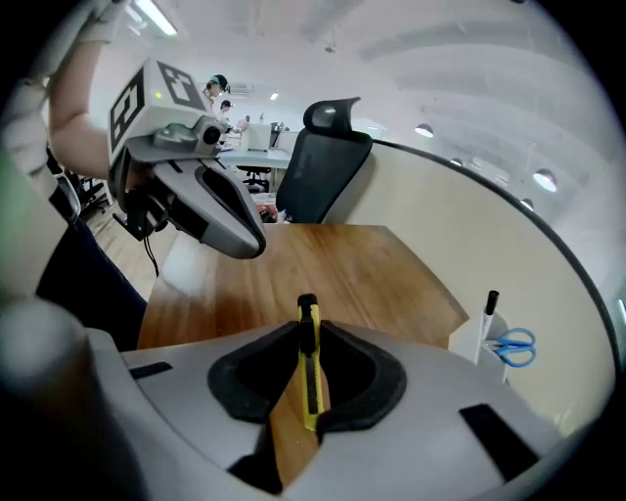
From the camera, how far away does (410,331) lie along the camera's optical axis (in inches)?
7.86

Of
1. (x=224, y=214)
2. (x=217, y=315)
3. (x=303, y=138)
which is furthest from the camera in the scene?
(x=303, y=138)

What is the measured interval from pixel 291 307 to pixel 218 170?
19.1 centimetres

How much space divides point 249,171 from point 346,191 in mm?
2076

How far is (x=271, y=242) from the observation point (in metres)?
0.303

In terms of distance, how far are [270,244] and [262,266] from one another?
63 millimetres

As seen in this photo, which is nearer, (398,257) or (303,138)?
(398,257)

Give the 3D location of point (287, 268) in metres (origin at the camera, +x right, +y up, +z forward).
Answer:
(-0.042, -0.036, 0.257)

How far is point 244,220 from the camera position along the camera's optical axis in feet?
0.386

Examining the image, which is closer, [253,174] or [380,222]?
[380,222]

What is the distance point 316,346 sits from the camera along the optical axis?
0.353 ft

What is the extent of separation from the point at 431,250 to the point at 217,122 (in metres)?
0.508

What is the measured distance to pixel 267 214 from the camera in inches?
30.87

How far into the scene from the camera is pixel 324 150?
60.3 centimetres

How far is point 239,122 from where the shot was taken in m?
0.995

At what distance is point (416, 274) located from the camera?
0.318 m

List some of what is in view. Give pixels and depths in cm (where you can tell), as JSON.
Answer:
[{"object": "black office chair", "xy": [329, 156], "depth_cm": 58.1}, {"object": "white pen holder", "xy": [494, 366]}]

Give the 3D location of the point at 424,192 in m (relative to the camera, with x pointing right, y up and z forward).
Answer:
(0.332, 0.164, 0.354)
